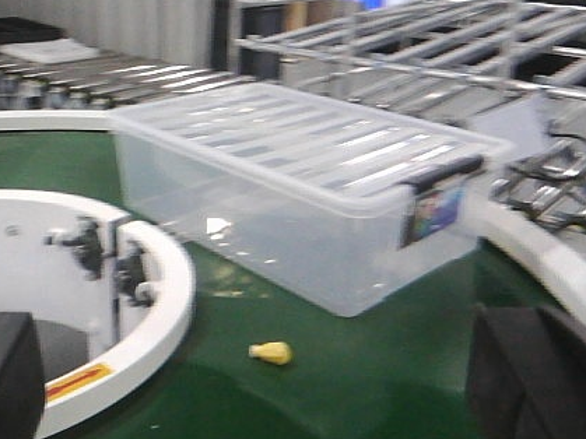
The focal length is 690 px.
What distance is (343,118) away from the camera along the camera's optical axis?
1.198m

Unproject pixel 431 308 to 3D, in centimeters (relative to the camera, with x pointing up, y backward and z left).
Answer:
(-11.9, -95.3, -18.5)

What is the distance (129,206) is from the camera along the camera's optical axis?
4.092 ft

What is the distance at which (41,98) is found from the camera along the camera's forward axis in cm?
234.0

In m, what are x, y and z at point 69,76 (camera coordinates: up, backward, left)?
(0.516, -2.428, 0.804)

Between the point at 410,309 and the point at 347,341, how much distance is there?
121mm

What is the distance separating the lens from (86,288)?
1.163m

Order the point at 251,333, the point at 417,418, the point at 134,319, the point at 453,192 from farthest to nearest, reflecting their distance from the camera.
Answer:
the point at 134,319 > the point at 453,192 > the point at 251,333 > the point at 417,418

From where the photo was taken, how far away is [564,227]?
1.292 m

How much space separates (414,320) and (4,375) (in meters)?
0.846

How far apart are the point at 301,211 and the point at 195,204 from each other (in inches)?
9.74

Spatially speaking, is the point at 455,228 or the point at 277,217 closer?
the point at 277,217

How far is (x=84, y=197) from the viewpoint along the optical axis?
1280 mm

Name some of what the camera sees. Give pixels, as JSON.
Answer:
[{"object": "clear lidded bin", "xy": [311, 190]}]

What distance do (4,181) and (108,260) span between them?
392 millimetres

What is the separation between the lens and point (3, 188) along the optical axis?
1315 mm

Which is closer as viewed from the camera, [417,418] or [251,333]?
[417,418]

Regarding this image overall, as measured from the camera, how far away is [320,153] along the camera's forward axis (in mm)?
1025
